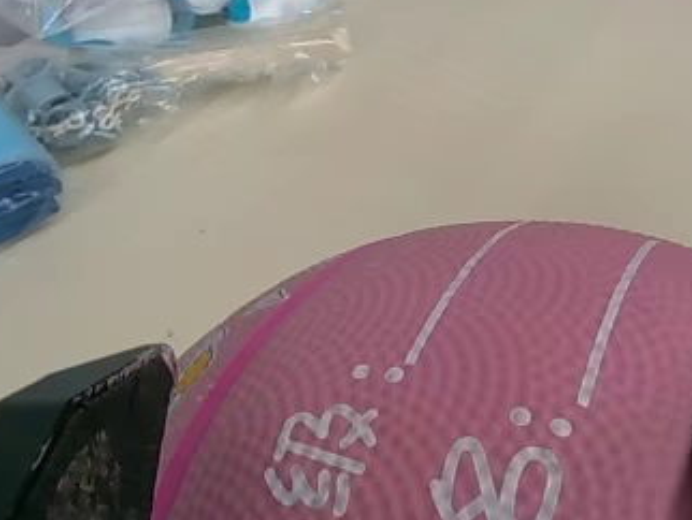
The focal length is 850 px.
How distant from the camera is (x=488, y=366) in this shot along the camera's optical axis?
3.52 inches

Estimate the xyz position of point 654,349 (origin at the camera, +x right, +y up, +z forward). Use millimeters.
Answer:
(34, -10, 93)

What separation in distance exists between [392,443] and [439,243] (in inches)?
1.80

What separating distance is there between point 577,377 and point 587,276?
0.071 feet

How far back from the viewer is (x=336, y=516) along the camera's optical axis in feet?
0.264

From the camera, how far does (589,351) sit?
0.091m

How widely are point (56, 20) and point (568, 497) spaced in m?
0.506

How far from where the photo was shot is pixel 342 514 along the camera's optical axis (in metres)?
0.080

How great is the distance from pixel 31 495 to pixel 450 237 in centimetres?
7.5

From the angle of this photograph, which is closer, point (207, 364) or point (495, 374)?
point (495, 374)

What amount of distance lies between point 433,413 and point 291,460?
1.5 centimetres

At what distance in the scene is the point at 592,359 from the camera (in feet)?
0.294

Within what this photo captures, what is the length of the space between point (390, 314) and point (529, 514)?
0.106 ft

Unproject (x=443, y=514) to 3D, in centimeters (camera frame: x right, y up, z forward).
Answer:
(0.9, -2.4, 7.8)

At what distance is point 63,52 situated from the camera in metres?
0.473

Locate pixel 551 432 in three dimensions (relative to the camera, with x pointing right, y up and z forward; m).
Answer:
(0.020, -0.017, 0.082)

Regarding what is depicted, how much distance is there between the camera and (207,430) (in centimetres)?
9.8

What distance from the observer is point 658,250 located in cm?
11.5

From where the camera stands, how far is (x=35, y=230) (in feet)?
1.305
